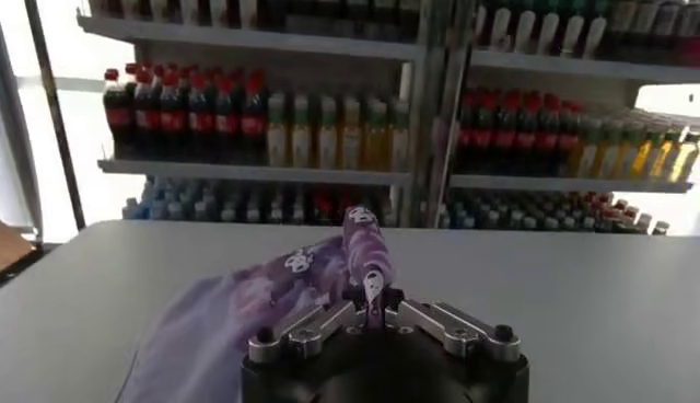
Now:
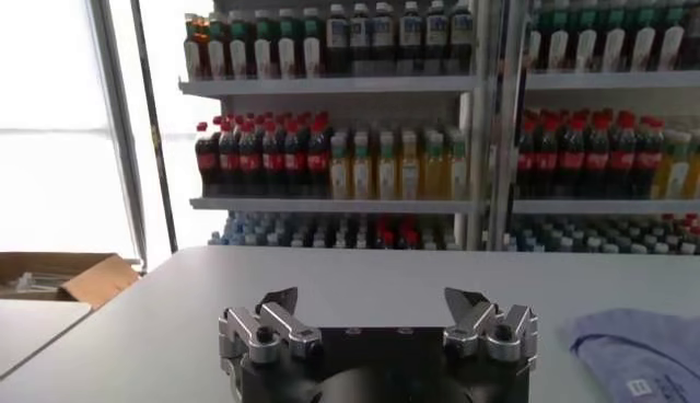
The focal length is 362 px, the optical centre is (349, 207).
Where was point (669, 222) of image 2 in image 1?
[575, 198]
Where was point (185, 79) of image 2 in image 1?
[86, 13]
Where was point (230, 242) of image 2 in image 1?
[150, 212]
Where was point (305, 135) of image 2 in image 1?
[239, 94]
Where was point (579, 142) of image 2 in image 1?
[511, 122]
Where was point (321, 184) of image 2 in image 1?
[256, 150]
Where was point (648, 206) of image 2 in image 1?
[561, 184]
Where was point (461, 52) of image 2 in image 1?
[409, 18]
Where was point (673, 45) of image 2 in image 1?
[596, 35]
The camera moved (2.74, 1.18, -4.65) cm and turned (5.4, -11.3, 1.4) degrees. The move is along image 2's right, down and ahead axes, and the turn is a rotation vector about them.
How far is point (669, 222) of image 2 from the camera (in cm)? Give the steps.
Match in image 1: (575, 198)
Lens distortion: small
With the camera's turn undone = (575, 198) rotated by (-5.4, 11.3, -1.4) degrees = (690, 226)
Shift in x = 690 - 669 = 21 px
Pixels from centre = 690 - 349 = 341 px
Depth = (focal length * move right - pixels from centre * move ahead) / shift = (362 * 2.74 - 341 * (-4.65)) / 21 = (991.88 - (-1585.65)) / 21 = 2577.53 / 21 = 122.7 cm
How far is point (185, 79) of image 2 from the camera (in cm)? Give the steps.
Match in image 1: (86, 13)
Lens distortion: small
With the camera's turn undone = (86, 13) rotated by (-5.4, 11.3, -1.4) degrees = (187, 78)
Shift in x = 187 - 185 = 2 px, too small to triangulate
Depth by eye: about 112.3 cm
